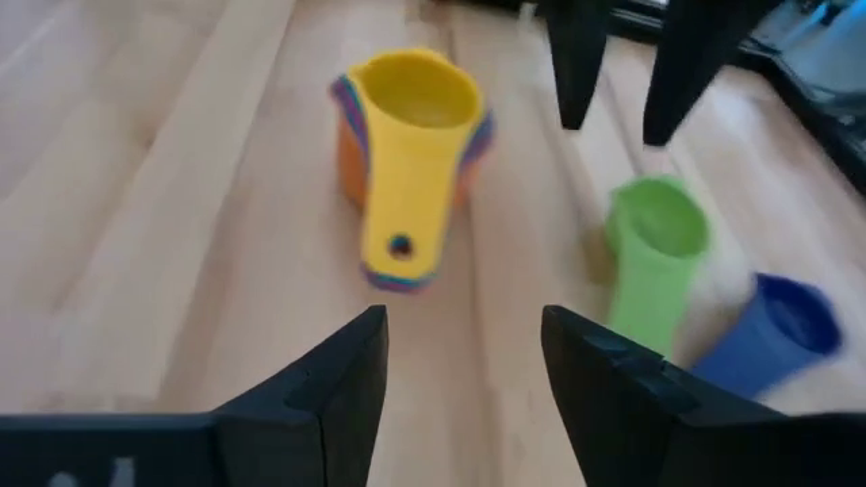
The planar move that aligns the end effector with the yellow cup at column 435, row 153 is 0.3 in left and 1.0 in up.
In the pointing direction, the distance still to close between the jaws and the green cup at column 656, row 229 is 6.4 in.
Only counting the approach direction, the yellow cup at column 435, row 153 is forward of the fingertip plane by 4.1 in.
Looking down the gripper's axis, the fingertips are behind the dark blue cup at column 786, row 333 by 5.2 in.
The side offset from the fingertips to the dark blue cup at column 786, row 333 works out to 8.1 in right.
